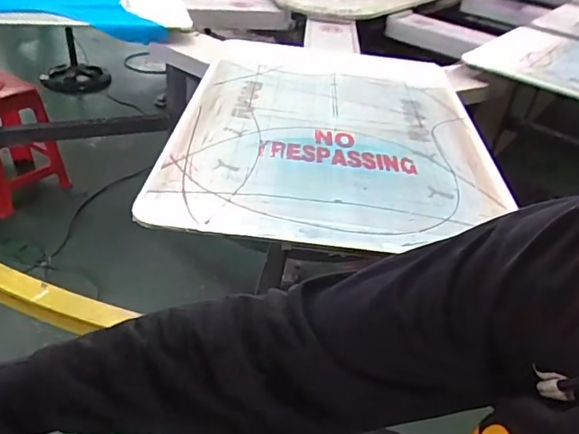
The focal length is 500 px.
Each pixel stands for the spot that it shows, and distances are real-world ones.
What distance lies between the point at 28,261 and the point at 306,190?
134.8cm

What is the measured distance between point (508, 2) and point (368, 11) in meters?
0.721

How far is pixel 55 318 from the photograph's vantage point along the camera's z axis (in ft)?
2.460

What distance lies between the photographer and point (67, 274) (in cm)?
174.8

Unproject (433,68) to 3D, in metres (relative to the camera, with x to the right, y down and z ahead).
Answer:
(0.425, -0.441, 1.485)

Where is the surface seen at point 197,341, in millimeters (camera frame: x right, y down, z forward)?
(-70, 95, 385)

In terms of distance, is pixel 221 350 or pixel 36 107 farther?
pixel 36 107

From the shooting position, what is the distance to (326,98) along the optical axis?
1141 millimetres

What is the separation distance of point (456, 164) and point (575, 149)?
1368 millimetres

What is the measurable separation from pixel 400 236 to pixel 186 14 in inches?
47.19

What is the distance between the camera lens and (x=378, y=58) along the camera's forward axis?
4.437ft

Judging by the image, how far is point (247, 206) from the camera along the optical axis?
2.483 feet

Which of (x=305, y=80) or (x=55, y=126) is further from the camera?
(x=55, y=126)

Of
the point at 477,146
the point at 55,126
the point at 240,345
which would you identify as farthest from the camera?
the point at 55,126

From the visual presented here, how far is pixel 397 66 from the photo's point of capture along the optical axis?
1.372m

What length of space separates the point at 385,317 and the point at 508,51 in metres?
1.509

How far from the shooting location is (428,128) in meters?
1.048

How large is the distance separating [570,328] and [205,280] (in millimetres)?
1809

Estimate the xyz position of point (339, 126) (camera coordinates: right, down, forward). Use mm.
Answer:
(102, -185, 1024)

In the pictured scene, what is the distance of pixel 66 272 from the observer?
68.81 inches

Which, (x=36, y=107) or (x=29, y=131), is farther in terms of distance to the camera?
(x=36, y=107)

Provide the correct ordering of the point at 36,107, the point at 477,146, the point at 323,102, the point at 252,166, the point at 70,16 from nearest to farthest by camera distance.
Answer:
the point at 252,166
the point at 477,146
the point at 323,102
the point at 70,16
the point at 36,107

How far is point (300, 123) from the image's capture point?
1.003m
